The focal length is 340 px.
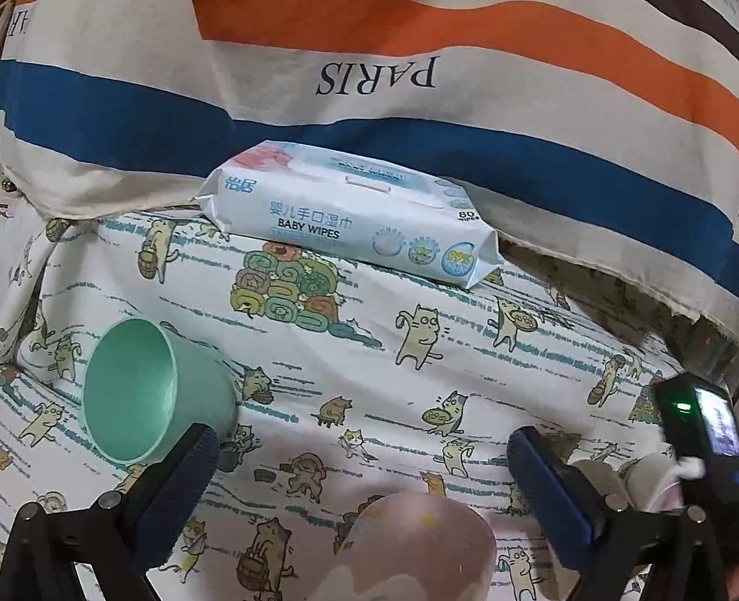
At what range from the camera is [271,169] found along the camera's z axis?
21.2 centimetres

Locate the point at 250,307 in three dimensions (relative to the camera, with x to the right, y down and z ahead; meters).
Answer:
(-0.080, 0.004, 0.223)

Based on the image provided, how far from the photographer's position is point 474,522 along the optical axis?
0.137 m

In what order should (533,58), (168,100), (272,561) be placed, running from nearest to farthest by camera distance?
(272,561), (168,100), (533,58)

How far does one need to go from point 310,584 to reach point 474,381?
0.190 meters

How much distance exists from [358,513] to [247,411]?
0.125 metres

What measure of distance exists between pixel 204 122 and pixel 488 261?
9.78 inches

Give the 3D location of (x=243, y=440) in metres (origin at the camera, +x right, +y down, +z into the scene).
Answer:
(-0.100, 0.109, 0.242)

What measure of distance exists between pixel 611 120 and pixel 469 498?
356 millimetres

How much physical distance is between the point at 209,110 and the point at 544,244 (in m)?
0.321

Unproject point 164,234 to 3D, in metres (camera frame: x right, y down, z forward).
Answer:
(-0.143, -0.049, 0.208)

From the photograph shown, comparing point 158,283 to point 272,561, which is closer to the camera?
point 272,561

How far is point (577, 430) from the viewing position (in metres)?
0.288

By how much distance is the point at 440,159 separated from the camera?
0.286 m

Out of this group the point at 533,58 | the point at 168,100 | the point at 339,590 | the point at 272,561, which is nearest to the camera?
the point at 339,590

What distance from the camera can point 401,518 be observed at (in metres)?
0.137

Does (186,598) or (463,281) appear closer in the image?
(186,598)

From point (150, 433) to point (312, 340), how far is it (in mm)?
138

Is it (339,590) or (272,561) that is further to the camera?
(272,561)

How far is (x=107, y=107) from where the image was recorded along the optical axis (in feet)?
0.530

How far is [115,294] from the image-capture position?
0.224 meters

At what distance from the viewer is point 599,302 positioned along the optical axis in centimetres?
37.2

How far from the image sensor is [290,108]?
0.891 feet
